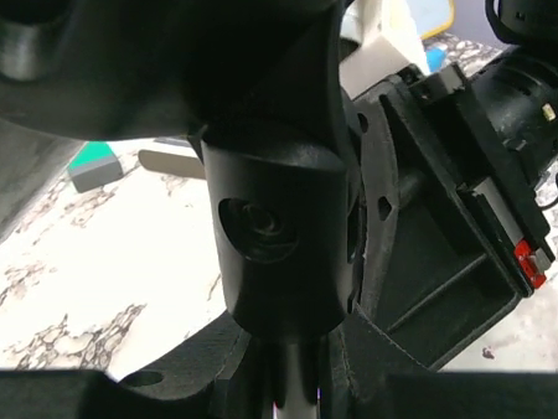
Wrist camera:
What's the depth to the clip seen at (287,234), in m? I'd say 0.071 m.
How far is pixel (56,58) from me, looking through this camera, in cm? Roughly 5.0 cm.
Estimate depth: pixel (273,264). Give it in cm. 7.3 cm from the camera.
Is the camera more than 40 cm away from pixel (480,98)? no
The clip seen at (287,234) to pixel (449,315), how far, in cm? Somewhere around 13.9 cm.
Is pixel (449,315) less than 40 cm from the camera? yes
